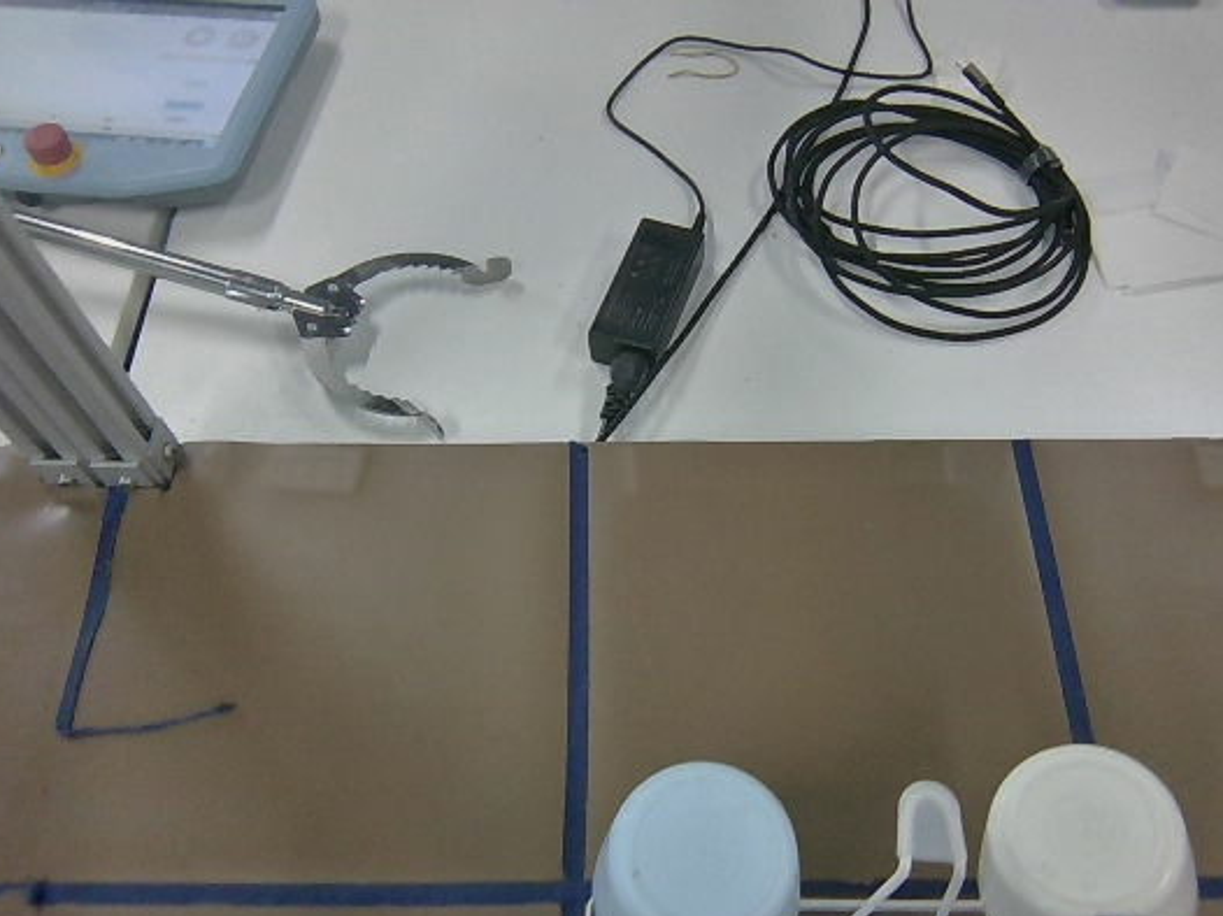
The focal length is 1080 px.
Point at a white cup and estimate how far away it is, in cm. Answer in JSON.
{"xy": [698, 861], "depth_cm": 32.3}
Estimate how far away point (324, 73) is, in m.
0.839
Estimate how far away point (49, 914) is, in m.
0.469
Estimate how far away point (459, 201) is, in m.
0.773
